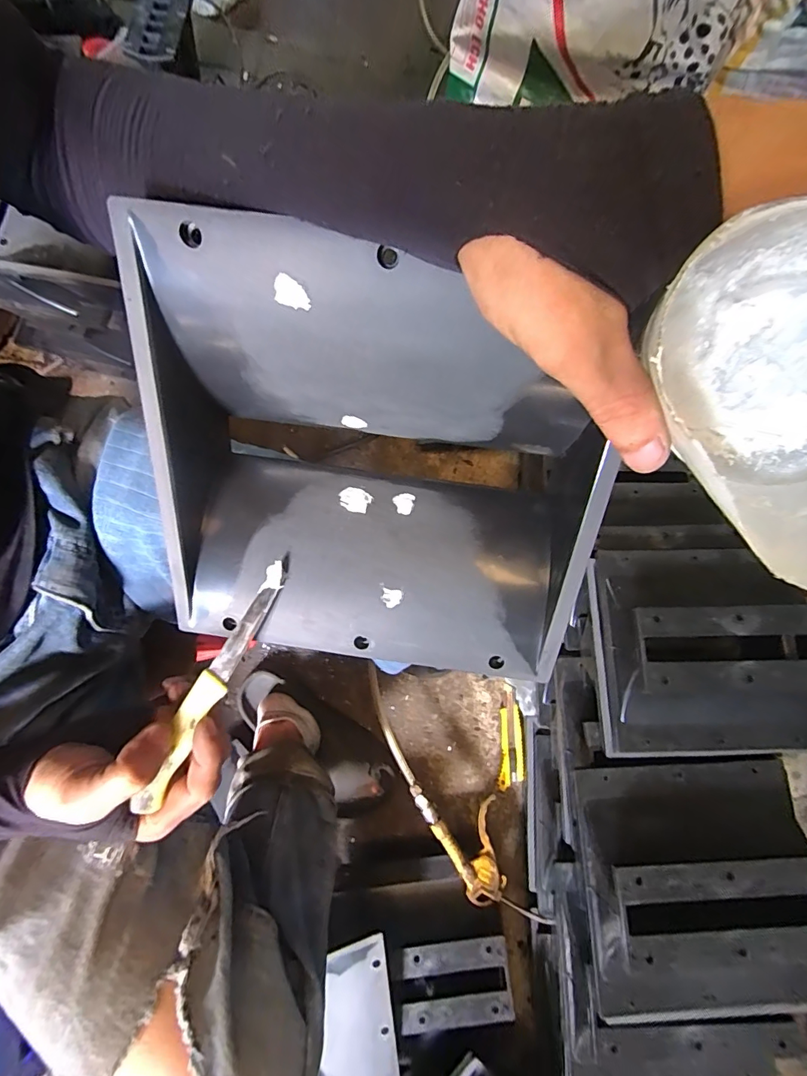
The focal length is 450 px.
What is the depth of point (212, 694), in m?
0.258
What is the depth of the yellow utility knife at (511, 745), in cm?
70.0
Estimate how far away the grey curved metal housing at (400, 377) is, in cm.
23.8
